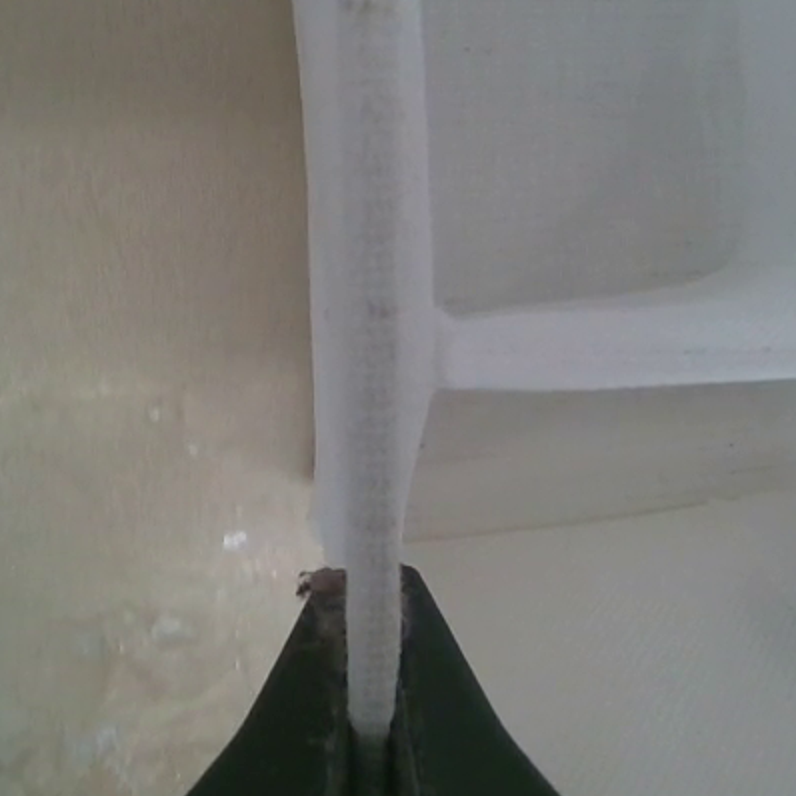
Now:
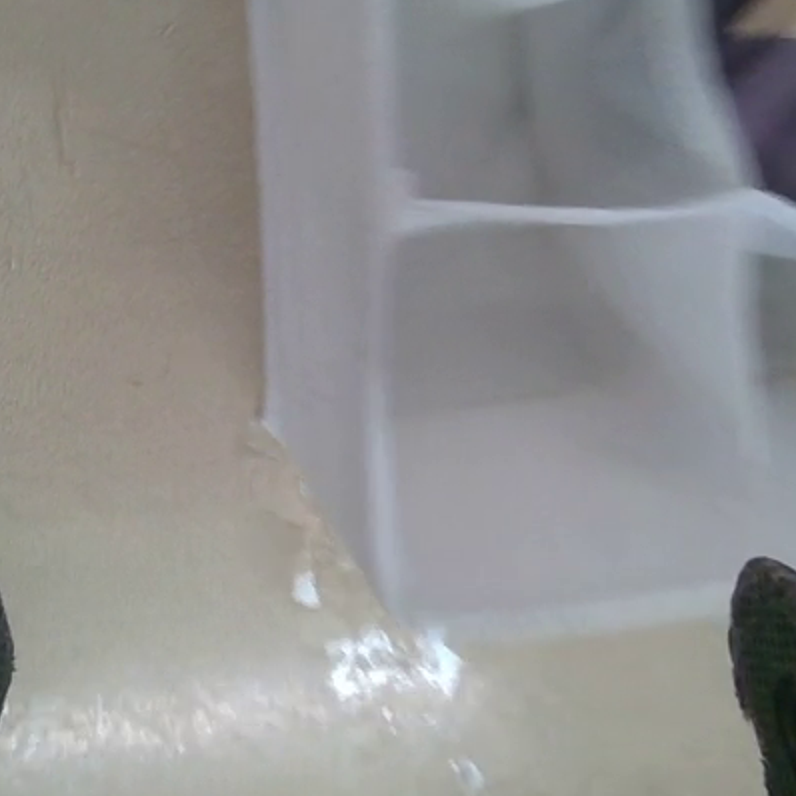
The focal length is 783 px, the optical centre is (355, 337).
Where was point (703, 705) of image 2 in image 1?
out of view
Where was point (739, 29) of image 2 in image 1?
out of view
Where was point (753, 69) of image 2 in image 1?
out of view
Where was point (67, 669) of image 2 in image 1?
[220, 367]
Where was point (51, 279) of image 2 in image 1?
out of view
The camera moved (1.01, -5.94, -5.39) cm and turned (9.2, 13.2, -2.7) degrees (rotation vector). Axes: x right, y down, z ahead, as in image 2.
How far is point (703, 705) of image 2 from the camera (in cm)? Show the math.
Same point in image 1: out of view, so can't triangulate
Depth ≈ 28.5 cm
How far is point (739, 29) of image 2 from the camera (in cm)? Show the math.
Same point in image 1: out of view, so can't triangulate
Depth ≈ 15.6 cm
